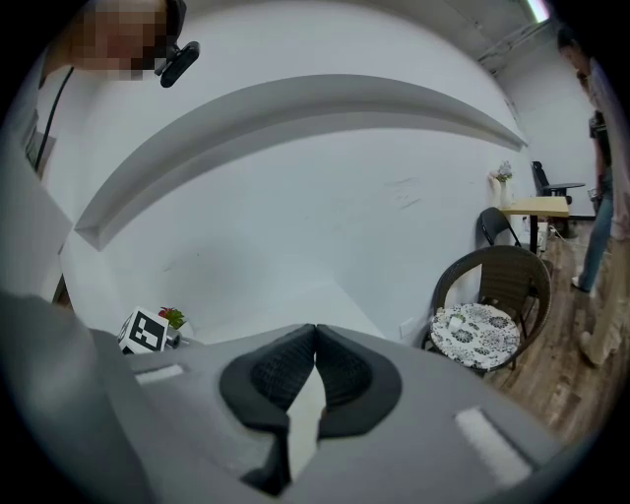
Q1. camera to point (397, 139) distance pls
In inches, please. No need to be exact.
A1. The camera is 22 inches from point (397, 139).

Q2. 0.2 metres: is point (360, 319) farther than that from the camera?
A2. Yes

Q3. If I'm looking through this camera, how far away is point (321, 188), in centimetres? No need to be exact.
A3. Looks like 53 centimetres.

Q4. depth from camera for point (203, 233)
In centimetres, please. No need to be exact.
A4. Estimated at 48 centimetres.

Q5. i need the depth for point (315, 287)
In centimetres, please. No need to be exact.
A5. It's roughly 57 centimetres from the lens.

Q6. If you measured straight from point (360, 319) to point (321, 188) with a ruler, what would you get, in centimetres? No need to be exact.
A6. Somewhere around 45 centimetres.

